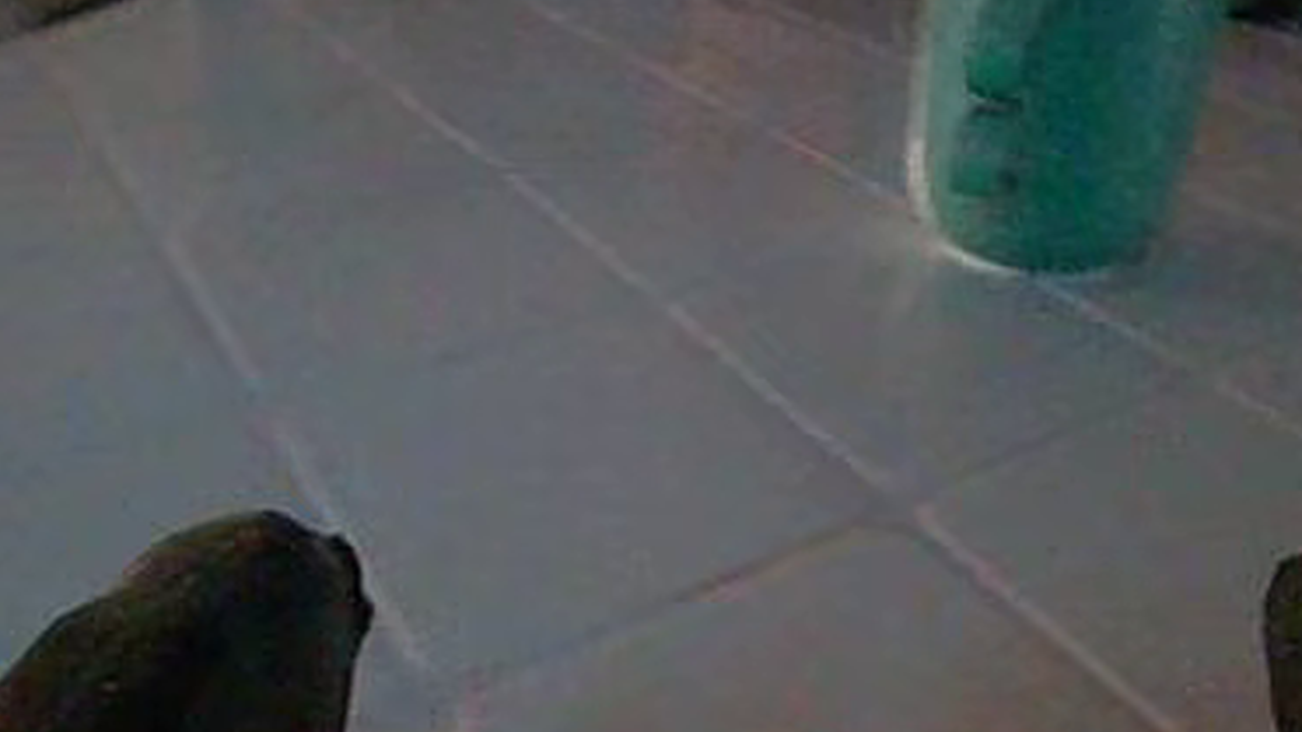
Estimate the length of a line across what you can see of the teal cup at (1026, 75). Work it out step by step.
Real span ≈ 7.5 cm
Edges: (918, 57), (1197, 104)
Span in pixels = √((1197 − 918)² + (104 − 57)²) = 283 px
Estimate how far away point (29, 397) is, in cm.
30.8
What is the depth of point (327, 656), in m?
0.09
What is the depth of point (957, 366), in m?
0.34
